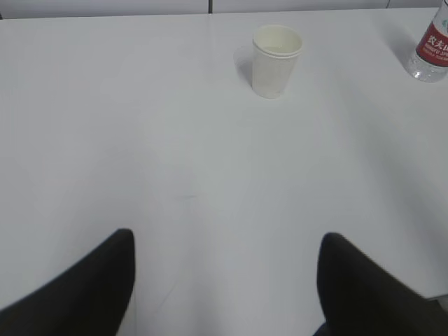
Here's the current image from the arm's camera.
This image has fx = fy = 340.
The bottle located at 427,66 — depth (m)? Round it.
0.53 metres
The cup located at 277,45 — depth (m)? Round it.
0.48 metres
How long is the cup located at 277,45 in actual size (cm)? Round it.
10 centimetres
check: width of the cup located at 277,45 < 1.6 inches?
no
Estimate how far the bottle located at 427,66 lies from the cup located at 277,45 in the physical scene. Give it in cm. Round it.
24 centimetres
